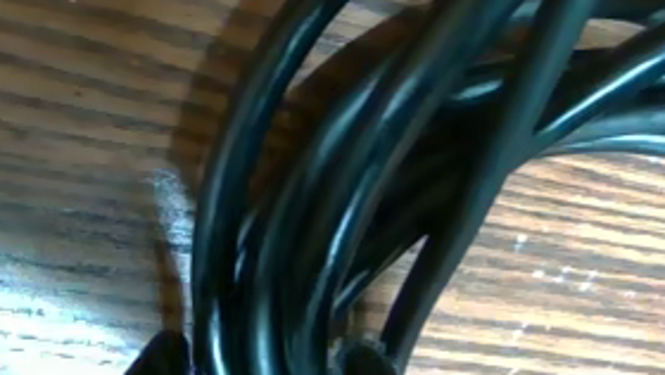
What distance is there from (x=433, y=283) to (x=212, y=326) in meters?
0.03

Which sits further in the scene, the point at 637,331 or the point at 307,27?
the point at 637,331

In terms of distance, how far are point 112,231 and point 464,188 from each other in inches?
1.58

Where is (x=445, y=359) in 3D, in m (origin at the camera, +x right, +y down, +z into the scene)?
(0.015, 0.023, 0.111)

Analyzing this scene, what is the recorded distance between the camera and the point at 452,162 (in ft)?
0.29

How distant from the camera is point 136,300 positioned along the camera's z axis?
94mm

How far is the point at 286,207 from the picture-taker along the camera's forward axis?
0.278ft

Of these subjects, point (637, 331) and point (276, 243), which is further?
point (637, 331)

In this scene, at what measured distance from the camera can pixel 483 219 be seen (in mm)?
90

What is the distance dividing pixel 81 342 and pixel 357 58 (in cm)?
4.9

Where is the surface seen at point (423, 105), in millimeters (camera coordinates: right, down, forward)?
(9, -8, 79)

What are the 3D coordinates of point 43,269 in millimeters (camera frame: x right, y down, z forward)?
(-34, 10, 89)

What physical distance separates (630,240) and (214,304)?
0.06 metres

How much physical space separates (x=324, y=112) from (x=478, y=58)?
0.71 inches

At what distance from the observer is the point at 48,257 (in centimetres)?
8.8

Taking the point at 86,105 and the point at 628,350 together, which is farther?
the point at 628,350

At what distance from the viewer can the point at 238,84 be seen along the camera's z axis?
8.0 cm

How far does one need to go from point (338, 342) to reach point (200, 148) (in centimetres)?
3.1

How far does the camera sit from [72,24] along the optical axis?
0.244 feet

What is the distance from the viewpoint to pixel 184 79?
0.262 feet

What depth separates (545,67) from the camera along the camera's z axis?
78 millimetres
